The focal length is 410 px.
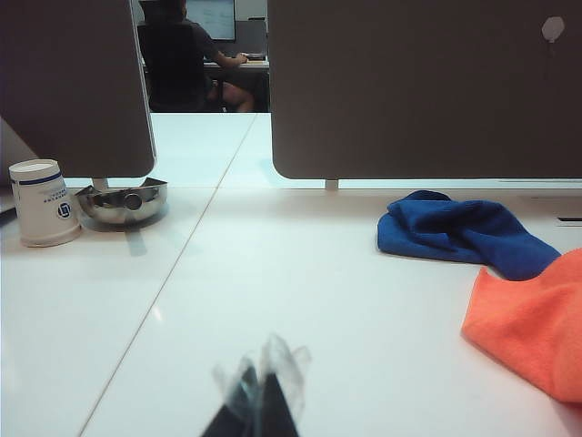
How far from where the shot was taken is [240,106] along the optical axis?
3.539m

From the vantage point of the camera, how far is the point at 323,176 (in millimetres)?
696

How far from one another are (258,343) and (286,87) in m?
0.415

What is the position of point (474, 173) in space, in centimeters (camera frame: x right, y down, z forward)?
(29.4, -7.7, 69.3)

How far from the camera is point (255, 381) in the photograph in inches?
12.73

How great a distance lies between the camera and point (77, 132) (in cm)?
65.6

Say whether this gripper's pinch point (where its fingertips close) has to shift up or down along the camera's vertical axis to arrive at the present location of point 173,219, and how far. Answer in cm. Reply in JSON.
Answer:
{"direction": "up", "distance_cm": 3.8}

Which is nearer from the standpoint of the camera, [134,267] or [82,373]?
[82,373]

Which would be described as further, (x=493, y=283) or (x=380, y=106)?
(x=380, y=106)

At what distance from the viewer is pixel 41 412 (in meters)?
0.297

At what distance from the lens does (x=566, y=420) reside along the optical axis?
288 millimetres

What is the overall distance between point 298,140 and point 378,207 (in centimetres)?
16.8

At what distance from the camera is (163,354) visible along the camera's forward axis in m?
0.350

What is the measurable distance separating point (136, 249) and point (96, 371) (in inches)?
8.25

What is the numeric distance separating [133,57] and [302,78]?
0.251 m

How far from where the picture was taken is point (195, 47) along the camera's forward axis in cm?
300.7

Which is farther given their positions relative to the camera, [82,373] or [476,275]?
[476,275]

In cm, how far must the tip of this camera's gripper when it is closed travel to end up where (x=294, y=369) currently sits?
25.3

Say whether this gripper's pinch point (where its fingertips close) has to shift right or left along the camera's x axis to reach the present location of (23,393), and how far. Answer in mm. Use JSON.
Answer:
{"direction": "left", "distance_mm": 199}

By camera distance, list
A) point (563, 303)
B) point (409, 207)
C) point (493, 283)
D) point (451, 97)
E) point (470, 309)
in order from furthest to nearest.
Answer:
point (451, 97)
point (409, 207)
point (493, 283)
point (470, 309)
point (563, 303)

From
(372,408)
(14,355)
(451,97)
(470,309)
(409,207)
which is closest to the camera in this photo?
(372,408)

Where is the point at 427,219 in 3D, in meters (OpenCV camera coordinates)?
(0.158, 0.000, 0.507)

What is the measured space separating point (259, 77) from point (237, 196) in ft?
9.827

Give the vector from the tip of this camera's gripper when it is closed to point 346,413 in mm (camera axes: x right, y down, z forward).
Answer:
(43, 100, 200)

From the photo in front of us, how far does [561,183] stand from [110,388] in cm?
76.4

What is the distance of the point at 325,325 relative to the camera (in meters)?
0.384

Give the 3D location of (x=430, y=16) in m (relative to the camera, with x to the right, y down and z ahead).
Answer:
(0.188, -0.290, 0.594)
